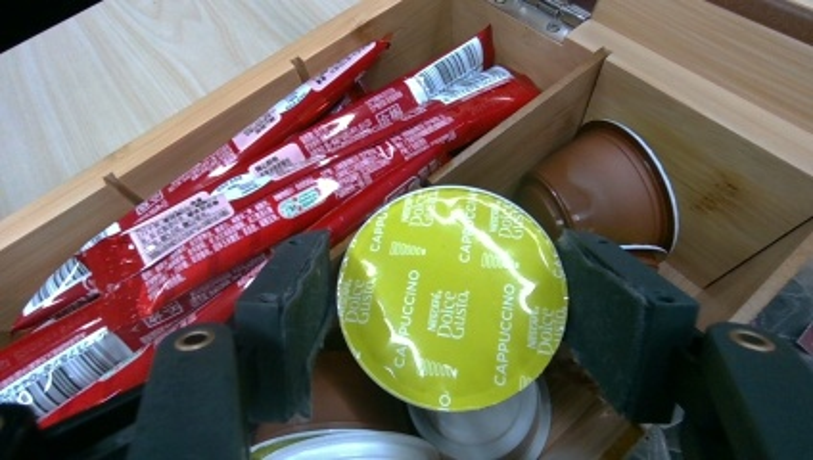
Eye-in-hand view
### Which direction, right or left, gets the box near (x=698, y=81) over to the lid near (x=453, y=294)?
left

### Moving the box near (x=698, y=81) toward the lid near (x=453, y=294): up or down, as seen in the picture?
down

### Is the lid near (x=453, y=294) over 3.1 centimeters wide? (yes/no)
Yes

